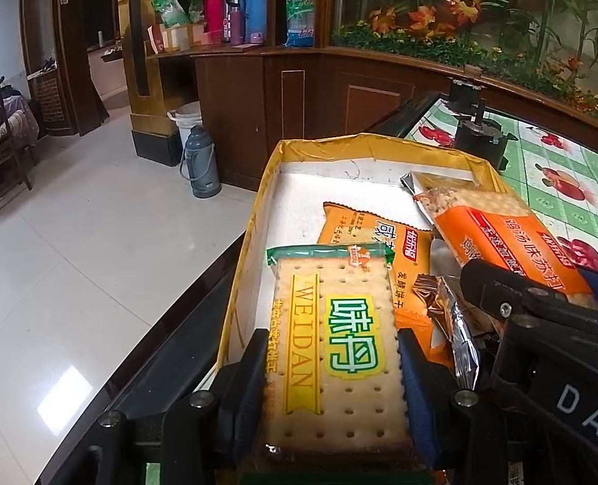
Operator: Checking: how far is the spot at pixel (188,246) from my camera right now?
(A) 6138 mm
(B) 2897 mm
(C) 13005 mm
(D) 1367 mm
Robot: (D)
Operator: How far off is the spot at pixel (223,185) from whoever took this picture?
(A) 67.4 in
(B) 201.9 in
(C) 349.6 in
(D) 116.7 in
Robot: (A)
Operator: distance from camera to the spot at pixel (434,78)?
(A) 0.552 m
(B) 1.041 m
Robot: (B)
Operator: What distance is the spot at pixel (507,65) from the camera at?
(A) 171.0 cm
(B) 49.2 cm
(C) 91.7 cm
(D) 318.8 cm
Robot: (C)
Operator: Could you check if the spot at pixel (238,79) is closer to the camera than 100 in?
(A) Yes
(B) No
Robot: (A)
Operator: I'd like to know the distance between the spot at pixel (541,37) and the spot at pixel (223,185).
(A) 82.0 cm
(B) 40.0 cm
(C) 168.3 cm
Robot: (C)
